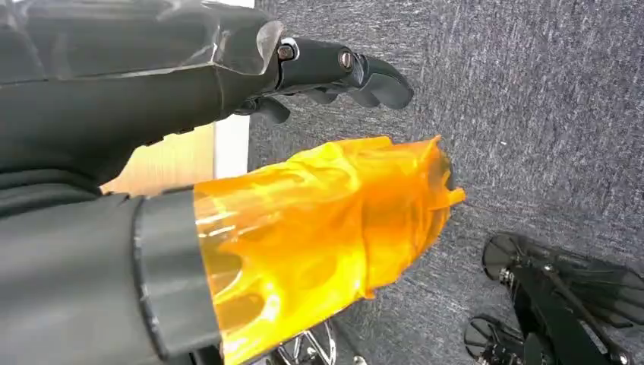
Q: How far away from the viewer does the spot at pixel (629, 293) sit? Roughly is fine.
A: about 43 centimeters
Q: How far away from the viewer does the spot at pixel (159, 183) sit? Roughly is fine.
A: about 87 centimeters
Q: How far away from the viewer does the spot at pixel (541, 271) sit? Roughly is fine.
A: about 47 centimeters
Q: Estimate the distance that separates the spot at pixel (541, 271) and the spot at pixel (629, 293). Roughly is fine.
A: about 10 centimeters
